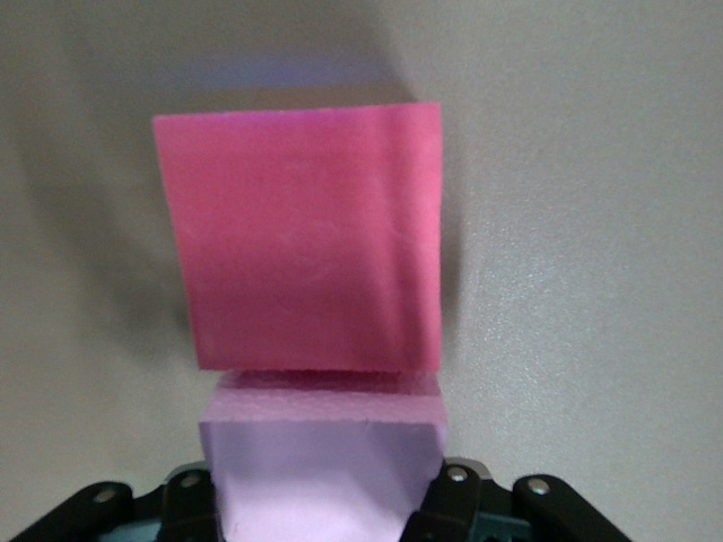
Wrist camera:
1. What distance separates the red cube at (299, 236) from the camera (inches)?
around 3.9 in
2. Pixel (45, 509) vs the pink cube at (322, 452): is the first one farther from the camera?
yep
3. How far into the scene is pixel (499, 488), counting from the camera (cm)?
around 11.5 cm
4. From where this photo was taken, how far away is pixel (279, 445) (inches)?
around 4.2 in
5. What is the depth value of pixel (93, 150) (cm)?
around 15.2 cm
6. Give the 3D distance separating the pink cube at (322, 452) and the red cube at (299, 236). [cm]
around 5.3 cm
